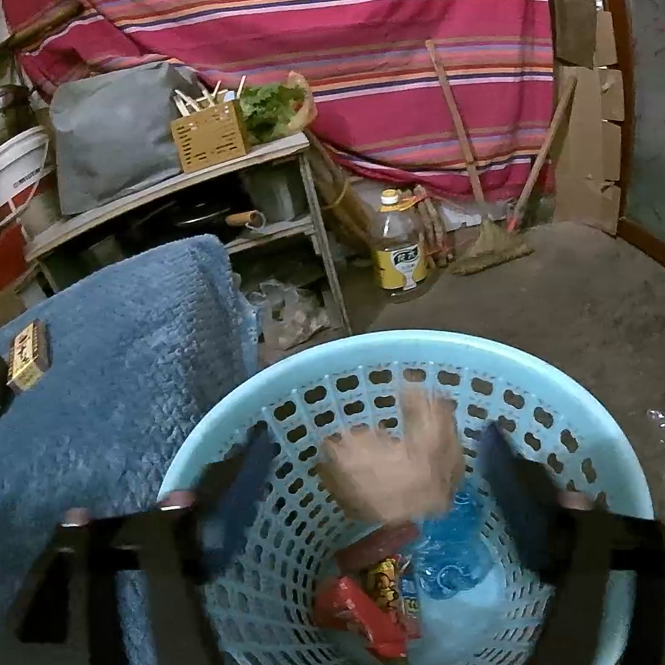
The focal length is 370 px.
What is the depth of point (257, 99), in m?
0.745
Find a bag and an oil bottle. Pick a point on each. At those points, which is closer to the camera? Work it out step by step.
Bag: pixel (116, 147), depth ≈ 63.1 cm
Oil bottle: pixel (397, 243), depth ≈ 105.1 cm
Depths: 63.1 < 105.1
Closer: bag
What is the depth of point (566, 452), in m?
0.191
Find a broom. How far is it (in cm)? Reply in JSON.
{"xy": [494, 246], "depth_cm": 122.2}
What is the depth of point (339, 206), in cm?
104.4
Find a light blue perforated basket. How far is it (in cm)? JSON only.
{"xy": [494, 390], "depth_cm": 22.6}
